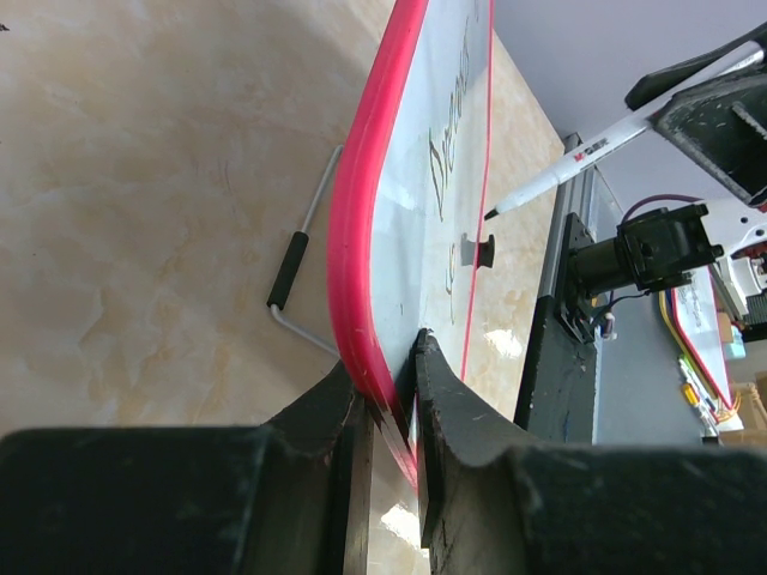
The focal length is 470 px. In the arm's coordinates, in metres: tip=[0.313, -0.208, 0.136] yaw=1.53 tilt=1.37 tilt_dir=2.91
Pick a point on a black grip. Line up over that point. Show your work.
Black grip: pixel (291, 262)
Going straight down, the gripper lands at: (228, 401)
Offset right in the image ≈ 0.025 m
Offset up in the image ≈ 0.084 m
Image right, in the arm's axes = (cos(yaw), sin(yaw)) = (cos(1.53), sin(1.53)) = (0.041, 0.999)
Image up, in the arm's axes = (-sin(yaw), cos(yaw)) = (-0.999, 0.041)
Move = offset right × image right + offset up × image up = 0.025 × (0.041, 0.999) + 0.084 × (-0.999, 0.041) = (-0.083, 0.028) m
Target = tip + move = (0.313, -0.208) + (-0.083, 0.028) = (0.230, -0.180) m
Length of the move = √((-0.083)² + 0.028²) = 0.088 m
Lined up before moving (within 0.02 m)? 0.088 ≥ 0.02, so no
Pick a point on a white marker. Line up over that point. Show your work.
White marker: pixel (747, 54)
Going straight down, the gripper lands at: (228, 401)
Offset right in the image ≈ 0.101 m
Offset up in the image ≈ 0.123 m
Image right, in the arm's axes = (cos(yaw), sin(yaw)) = (cos(1.53), sin(1.53)) = (0.041, 0.999)
Image up, in the arm's axes = (-sin(yaw), cos(yaw)) = (-0.999, 0.041)
Move = offset right × image right + offset up × image up = 0.101 × (0.041, 0.999) + 0.123 × (-0.999, 0.041) = (-0.119, 0.106) m
Target = tip + move = (0.313, -0.208) + (-0.119, 0.106) = (0.194, -0.102) m
Length of the move = √((-0.119)² + 0.106²) = 0.159 m
Lined up before moving (within 0.02 m)? 0.159 ≥ 0.02, so no
